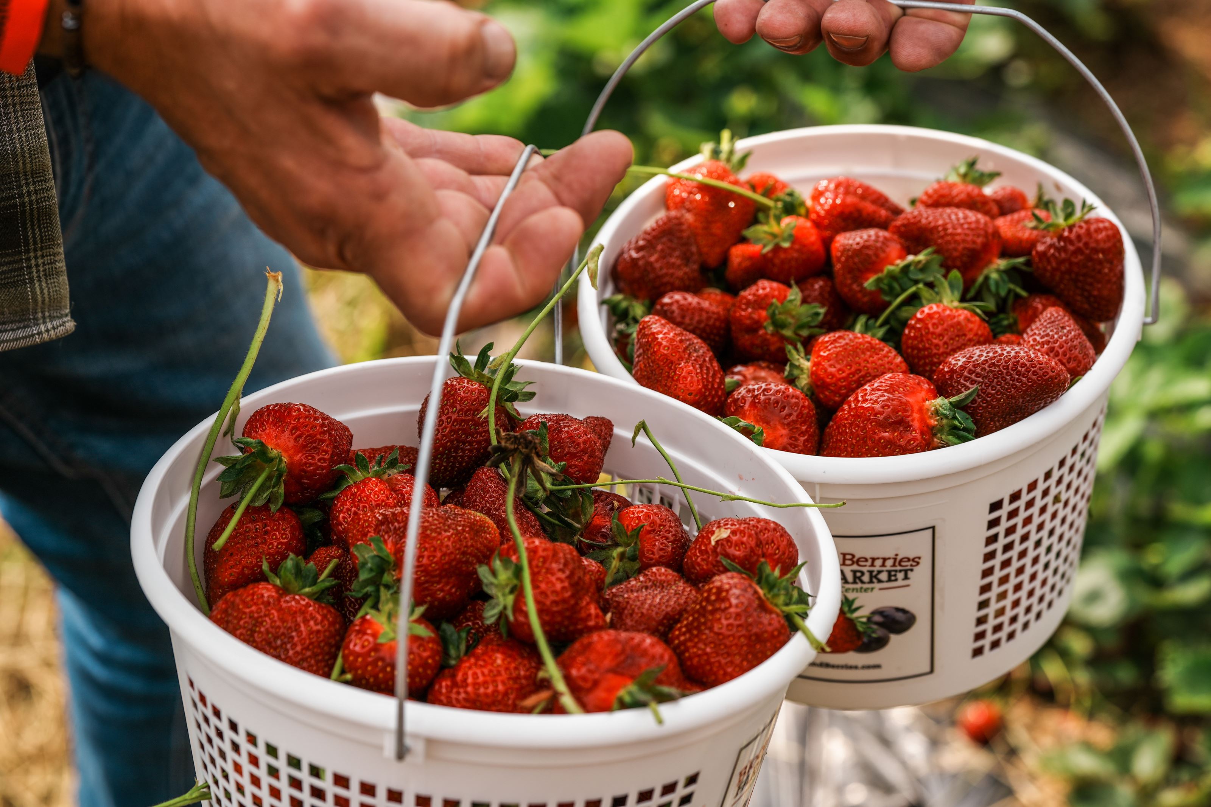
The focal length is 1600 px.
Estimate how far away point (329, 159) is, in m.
0.453
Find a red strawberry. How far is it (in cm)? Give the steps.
Pixel: (896, 419)
Edges: (825, 429), (962, 410)
Span in pixels = sqrt((962 - 825)^2 + (429 - 410)^2) = 138 px
Physical span: about 5.0 cm
Distance from the camera = focal length * physical span / span in pixels = 1600 * 5.0 / 138 = 58.0 cm
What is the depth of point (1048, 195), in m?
0.716
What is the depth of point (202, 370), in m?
0.772
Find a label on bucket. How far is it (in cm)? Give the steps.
Pixel: (882, 610)
Edges: (863, 683), (902, 532)
Span in pixels = sqrt((902 - 863)^2 + (683 - 532)^2) = 156 px
Physical span: about 5.8 cm
Distance from the camera = focal length * physical span / span in pixels = 1600 * 5.8 / 156 = 59.5 cm
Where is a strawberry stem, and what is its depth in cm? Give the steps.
Pixel: (217, 427)
Edges: (203, 612), (268, 271)
Span in pixels = sqrt((268 - 203)^2 + (612 - 271)^2) = 347 px
Physical span: about 11.4 cm
Distance from the camera = focal length * physical span / span in pixels = 1600 * 11.4 / 347 = 52.6 cm
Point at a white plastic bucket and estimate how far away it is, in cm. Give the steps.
Pixel: (931, 499)
Edges: (835, 126), (990, 678)
Span in pixels = sqrt((990 - 835)^2 + (678 - 126)^2) = 573 px
Physical span: about 21.9 cm
Distance from the camera = focal length * physical span / span in pixels = 1600 * 21.9 / 573 = 61.2 cm
